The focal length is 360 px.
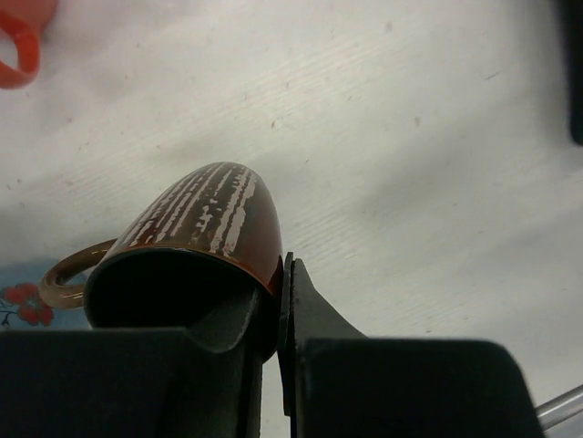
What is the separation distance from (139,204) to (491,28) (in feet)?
0.881

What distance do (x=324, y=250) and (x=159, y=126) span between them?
140 mm

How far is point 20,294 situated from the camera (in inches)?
9.55

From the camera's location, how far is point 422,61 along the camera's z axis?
0.240 meters

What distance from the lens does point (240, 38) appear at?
22.7 centimetres

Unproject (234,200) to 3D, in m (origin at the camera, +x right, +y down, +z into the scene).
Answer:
(-0.024, -0.008, 0.137)

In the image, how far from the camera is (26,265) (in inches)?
9.42

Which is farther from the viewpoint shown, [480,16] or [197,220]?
[480,16]

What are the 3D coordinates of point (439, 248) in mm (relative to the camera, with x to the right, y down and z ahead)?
(108, 20, 268)

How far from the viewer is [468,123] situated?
25.2 centimetres

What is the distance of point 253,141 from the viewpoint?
239 millimetres

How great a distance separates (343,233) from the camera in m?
0.258

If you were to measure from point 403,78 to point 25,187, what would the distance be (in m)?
0.262

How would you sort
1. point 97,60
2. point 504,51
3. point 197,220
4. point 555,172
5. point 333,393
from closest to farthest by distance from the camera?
point 333,393
point 197,220
point 97,60
point 504,51
point 555,172

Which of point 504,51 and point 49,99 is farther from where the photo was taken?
point 504,51

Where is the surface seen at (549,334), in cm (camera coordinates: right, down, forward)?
(21.1, 9.4, 29.3)

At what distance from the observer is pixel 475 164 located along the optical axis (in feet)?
0.847

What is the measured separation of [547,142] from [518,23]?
87mm

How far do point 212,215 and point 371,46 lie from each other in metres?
0.179

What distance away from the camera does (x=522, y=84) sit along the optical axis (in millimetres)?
250

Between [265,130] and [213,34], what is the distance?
0.223 ft

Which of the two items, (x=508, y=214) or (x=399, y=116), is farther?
(x=508, y=214)

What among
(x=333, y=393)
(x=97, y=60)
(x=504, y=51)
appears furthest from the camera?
(x=504, y=51)
